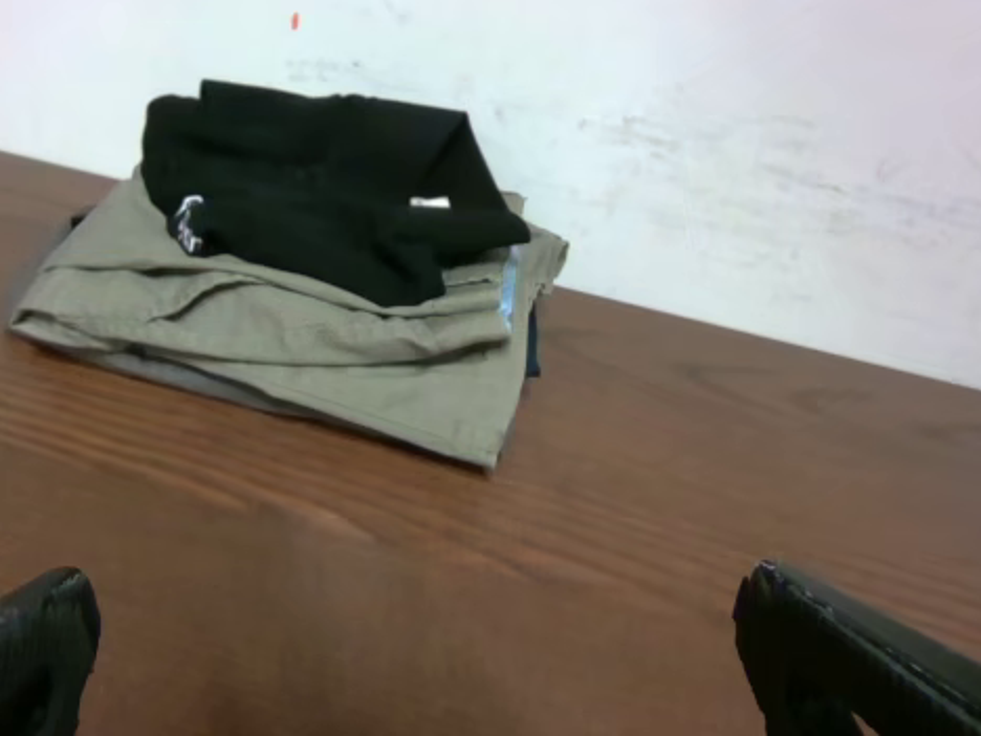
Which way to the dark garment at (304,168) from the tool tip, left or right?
Left

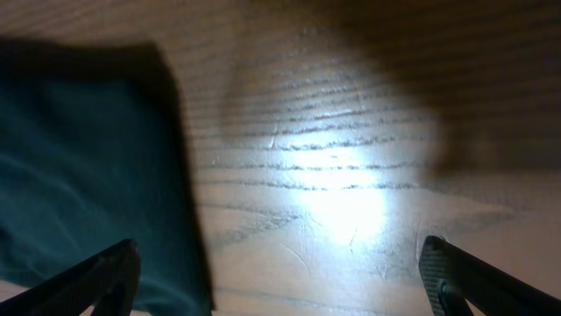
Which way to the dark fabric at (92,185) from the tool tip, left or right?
Left

